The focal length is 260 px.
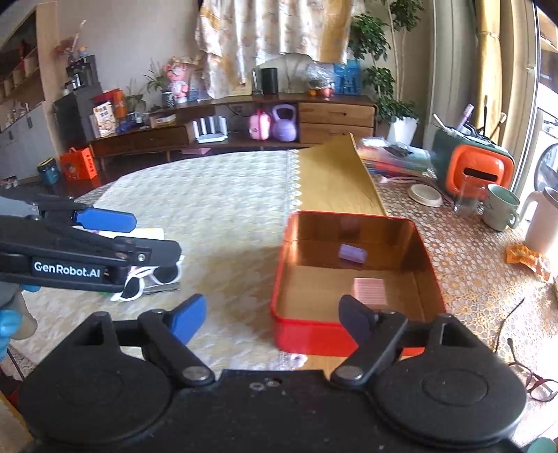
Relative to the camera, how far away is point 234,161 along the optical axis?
0.675 meters

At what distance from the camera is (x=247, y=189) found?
0.543m

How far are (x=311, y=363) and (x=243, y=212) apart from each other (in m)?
0.309

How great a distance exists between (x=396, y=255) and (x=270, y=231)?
0.204 m

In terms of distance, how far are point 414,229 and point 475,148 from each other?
0.293 metres

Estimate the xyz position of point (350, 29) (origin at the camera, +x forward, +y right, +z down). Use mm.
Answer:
(1230, 497, -1354)

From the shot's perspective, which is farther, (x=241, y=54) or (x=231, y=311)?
(x=241, y=54)

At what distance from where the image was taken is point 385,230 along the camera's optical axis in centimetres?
35.2

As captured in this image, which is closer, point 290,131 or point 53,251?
point 53,251

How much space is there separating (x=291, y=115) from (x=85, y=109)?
6.393 ft

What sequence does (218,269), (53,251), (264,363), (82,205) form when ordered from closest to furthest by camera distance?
(53,251) < (82,205) < (264,363) < (218,269)

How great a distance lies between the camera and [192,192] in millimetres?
554

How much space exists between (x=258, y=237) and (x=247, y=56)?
1.697 meters

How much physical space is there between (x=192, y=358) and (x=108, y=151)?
8.406 ft

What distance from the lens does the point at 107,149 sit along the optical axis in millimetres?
1945

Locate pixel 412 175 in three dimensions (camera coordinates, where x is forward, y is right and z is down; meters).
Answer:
(0.550, 0.332, -0.149)

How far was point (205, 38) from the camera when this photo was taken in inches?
54.65

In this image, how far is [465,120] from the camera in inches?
16.80

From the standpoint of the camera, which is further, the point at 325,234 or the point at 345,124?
the point at 345,124

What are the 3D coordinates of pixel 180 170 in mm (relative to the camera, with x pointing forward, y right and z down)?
(662, -257, -183)

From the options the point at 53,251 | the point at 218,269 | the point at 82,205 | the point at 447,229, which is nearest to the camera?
the point at 53,251

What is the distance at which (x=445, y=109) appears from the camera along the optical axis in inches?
48.23

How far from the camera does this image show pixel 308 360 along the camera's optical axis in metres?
0.250
